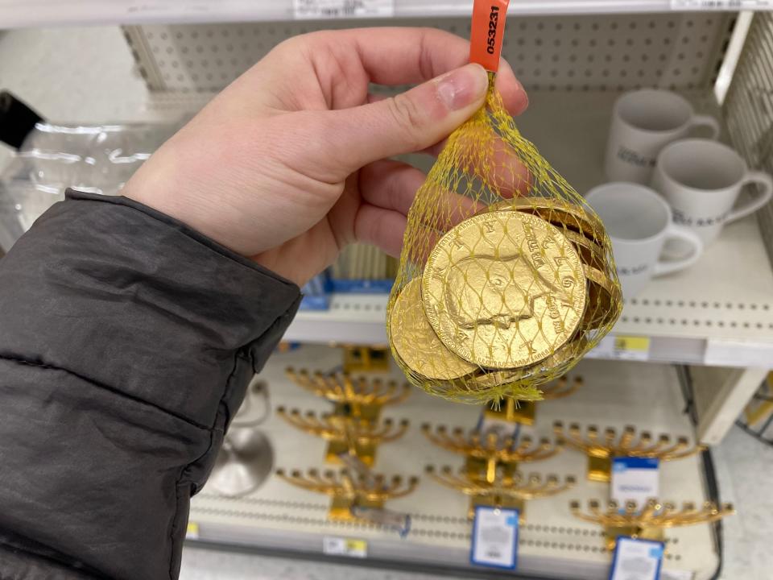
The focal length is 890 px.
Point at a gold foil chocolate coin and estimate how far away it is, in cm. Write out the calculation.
Position in the image: (503, 290)
Edge pixels: (423, 288), (585, 290)
Apparent size = sqrt((585 - 423)**2 + (290 - 288)**2) = 162 px
Physical size ~ 3.8 cm
Distance from the camera = focal length * physical size / apparent size = 890 * 3.8 / 162 = 20.9 cm
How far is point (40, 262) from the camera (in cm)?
20.6
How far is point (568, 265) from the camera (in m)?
0.206
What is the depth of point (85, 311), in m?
0.205
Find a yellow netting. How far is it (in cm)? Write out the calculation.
Position in the image: (498, 269)
Edge pixels: (491, 399), (493, 76)
Apparent size = sqrt((493 - 491)**2 + (399 - 76)**2) = 323 px
Physical size ~ 7.6 cm
Distance from the camera = focal length * physical size / apparent size = 890 * 7.6 / 323 = 20.9 cm
